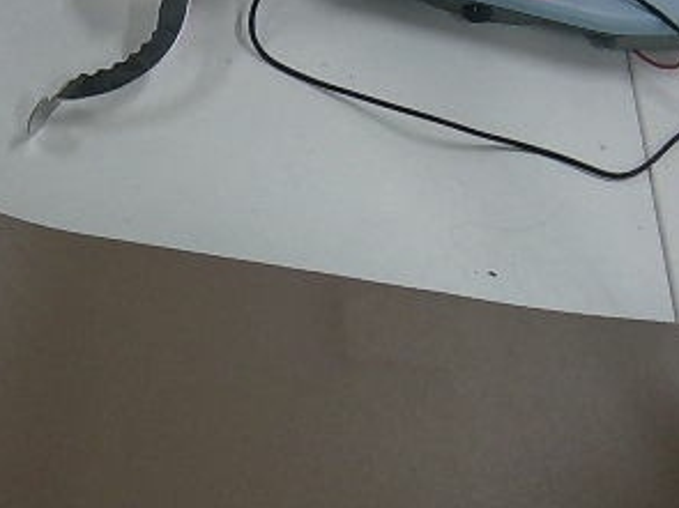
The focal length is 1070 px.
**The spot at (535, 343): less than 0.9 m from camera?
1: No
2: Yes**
2

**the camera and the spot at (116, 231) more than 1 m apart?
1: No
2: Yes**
1

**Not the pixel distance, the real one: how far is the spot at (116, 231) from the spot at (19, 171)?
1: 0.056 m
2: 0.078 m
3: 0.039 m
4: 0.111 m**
1

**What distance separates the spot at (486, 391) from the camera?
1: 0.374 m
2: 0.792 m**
1

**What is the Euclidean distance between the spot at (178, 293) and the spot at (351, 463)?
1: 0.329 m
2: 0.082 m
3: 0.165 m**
2

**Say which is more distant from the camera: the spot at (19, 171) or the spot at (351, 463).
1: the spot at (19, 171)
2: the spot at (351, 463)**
1

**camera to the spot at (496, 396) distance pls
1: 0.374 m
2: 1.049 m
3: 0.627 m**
1

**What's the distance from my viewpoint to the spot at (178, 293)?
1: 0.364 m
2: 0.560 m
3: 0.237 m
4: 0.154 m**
1

